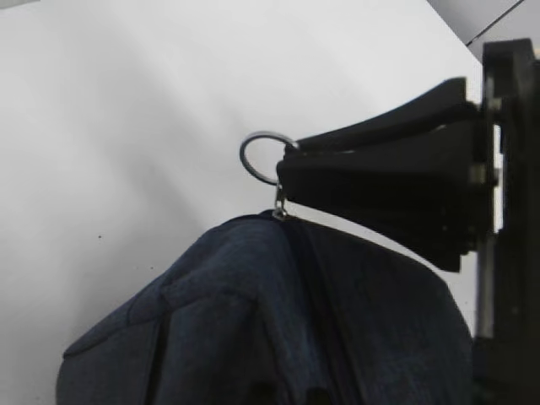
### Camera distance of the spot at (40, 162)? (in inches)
Looks like 12.6 inches.

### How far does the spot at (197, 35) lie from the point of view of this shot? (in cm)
It's 42.2 centimetres away.

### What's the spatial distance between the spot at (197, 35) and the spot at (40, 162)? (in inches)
Best guess: 7.8 inches.

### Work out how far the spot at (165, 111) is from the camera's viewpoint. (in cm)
Somewhere near 37.7 centimetres.

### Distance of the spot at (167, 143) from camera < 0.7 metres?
yes

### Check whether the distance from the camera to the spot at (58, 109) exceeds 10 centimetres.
yes

